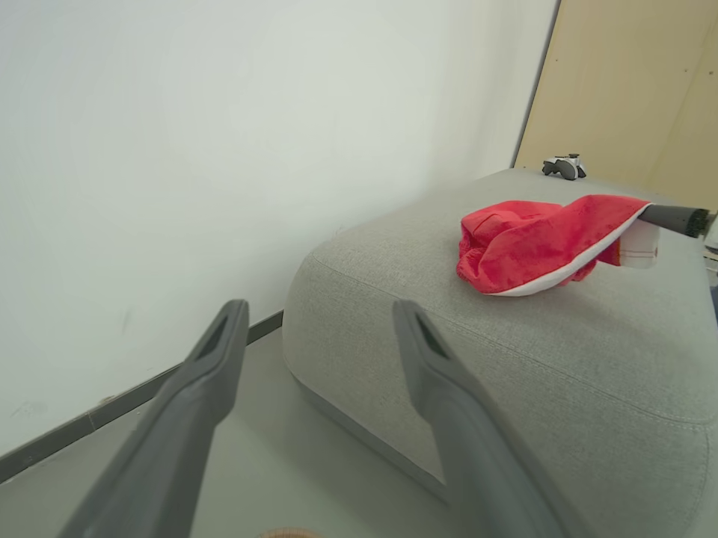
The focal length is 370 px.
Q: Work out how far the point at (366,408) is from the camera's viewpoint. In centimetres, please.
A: ~55.2 cm
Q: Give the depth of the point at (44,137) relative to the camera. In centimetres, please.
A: ~45.8 cm
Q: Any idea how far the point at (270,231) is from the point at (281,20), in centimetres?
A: ~41.9 cm
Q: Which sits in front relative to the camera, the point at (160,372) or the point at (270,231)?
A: the point at (160,372)
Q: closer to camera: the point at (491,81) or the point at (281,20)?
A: the point at (281,20)
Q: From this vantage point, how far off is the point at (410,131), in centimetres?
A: ~117.6 cm
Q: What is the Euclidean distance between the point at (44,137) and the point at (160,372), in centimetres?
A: ~48.6 cm
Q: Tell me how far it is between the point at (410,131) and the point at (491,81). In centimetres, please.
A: ~59.0 cm
